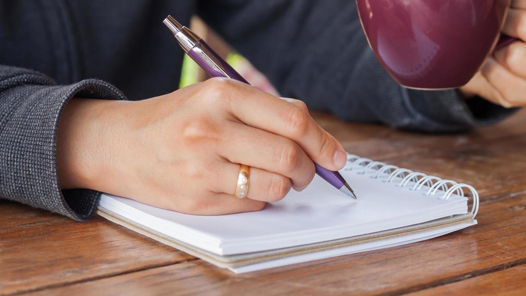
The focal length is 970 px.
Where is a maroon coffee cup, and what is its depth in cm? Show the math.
Pixel: (432, 21)
Opposite edges: (359, 17), (503, 23)
Size in pixels = sqrt((503 - 359)^2 + (23 - 17)^2) = 144 px
True size: about 8.2 cm
Depth = focal length * true size / size in pixels = 970 * 8.2 / 144 = 55.2 cm
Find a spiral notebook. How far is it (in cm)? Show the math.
Pixel: (311, 219)
Opposite edges: (104, 216), (477, 201)
Size in pixels = sqrt((477 - 104)^2 + (216 - 201)^2) = 373 px
True size: about 18.7 cm
Depth = focal length * true size / size in pixels = 970 * 18.7 / 373 = 48.6 cm
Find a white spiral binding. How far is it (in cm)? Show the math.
Pixel: (412, 178)
Opposite edges: (347, 159), (478, 198)
Size in pixels = sqrt((478 - 347)^2 + (198 - 159)^2) = 137 px
True size: about 7.9 cm
Depth = focal length * true size / size in pixels = 970 * 7.9 / 137 = 55.9 cm
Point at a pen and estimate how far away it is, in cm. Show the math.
Pixel: (230, 72)
Opposite edges: (166, 17), (355, 198)
Size in pixels = sqrt((355 - 166)^2 + (198 - 17)^2) = 262 px
True size: about 13.9 cm
Depth = focal length * true size / size in pixels = 970 * 13.9 / 262 = 51.5 cm
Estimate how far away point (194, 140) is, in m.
0.482
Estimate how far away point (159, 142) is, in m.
0.493
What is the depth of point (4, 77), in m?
0.553
